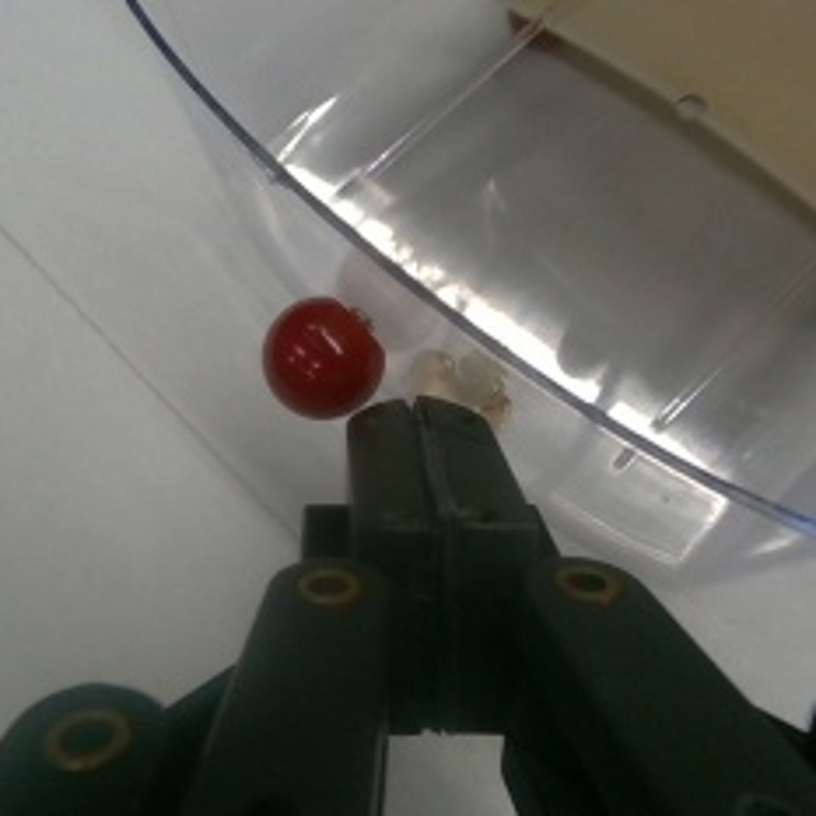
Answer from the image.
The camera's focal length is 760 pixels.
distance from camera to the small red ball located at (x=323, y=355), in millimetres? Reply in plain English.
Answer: Measured from the camera, the small red ball located at (x=323, y=355) is 114 millimetres away.
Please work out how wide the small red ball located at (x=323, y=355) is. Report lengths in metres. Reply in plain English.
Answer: A gripper closing on the small red ball located at (x=323, y=355) needs an opening of about 0.019 metres.
